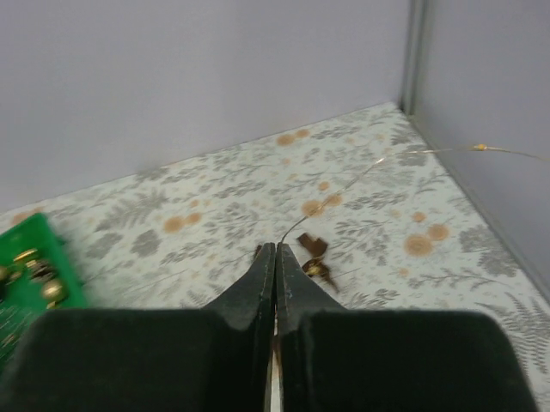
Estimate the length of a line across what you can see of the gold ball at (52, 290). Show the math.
Actual span: about 3.9 cm
Edge pixels: (47, 281), (58, 301)
Span in pixels = sqrt((58 - 47)^2 + (301 - 281)^2) = 23 px
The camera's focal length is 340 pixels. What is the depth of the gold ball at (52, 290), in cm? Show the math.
Distance from the camera = focal length * actual span / span in pixels = 340 * 3.9 / 23 = 57.7 cm
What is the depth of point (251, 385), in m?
0.058
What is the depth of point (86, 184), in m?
0.752
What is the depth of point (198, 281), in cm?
54.5
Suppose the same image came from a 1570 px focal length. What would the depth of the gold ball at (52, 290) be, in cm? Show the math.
Distance from the camera = focal length * actual span / span in pixels = 1570 * 3.9 / 23 = 266.2 cm
